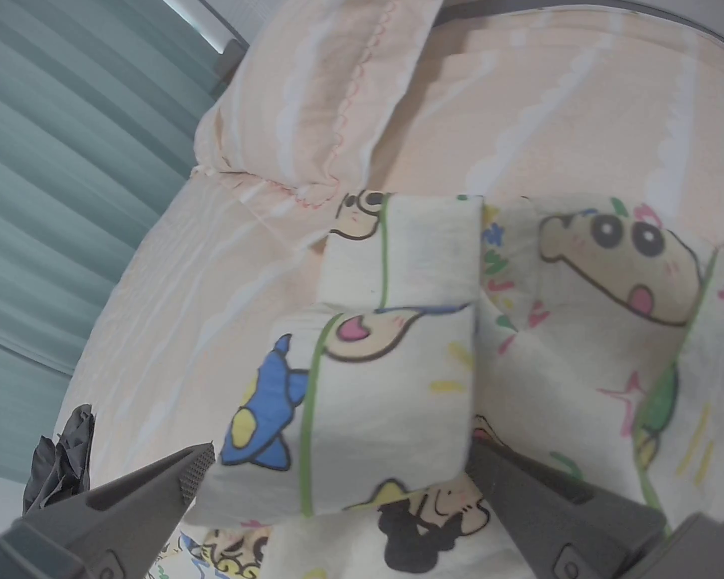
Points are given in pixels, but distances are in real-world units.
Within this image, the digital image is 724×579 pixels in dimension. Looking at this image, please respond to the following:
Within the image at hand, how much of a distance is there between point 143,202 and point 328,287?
1288mm

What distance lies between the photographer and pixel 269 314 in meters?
0.14

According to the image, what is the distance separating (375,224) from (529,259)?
0.06 metres

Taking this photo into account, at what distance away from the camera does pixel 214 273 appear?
0.20m

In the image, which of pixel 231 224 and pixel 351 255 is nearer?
pixel 351 255

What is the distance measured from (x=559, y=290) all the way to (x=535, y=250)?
0.01m

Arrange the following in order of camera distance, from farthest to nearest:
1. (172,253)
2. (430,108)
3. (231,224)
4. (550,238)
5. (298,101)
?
(172,253) > (231,224) > (430,108) > (298,101) > (550,238)

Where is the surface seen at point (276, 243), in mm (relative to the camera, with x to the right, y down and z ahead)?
(-57, -32, 169)

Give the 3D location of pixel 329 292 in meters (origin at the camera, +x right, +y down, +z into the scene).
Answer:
(-0.012, 0.001, 0.100)

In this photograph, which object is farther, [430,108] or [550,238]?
[430,108]

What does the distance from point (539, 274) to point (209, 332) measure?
185 mm

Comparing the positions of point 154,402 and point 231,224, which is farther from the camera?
point 231,224

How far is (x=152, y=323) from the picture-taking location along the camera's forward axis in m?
0.23

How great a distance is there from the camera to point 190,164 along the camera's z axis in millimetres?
995

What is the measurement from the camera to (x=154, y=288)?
288mm

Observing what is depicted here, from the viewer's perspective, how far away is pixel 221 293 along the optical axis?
17.4 centimetres

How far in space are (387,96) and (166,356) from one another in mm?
264

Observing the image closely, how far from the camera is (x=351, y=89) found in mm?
159

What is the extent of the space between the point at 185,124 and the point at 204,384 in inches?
51.56

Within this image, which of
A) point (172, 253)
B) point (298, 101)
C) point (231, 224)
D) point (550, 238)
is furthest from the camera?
point (172, 253)

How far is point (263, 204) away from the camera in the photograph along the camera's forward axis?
20.8 cm

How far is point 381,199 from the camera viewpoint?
0.341 feet

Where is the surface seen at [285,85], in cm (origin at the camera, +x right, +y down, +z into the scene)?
(-4.9, -14.4, 15.2)
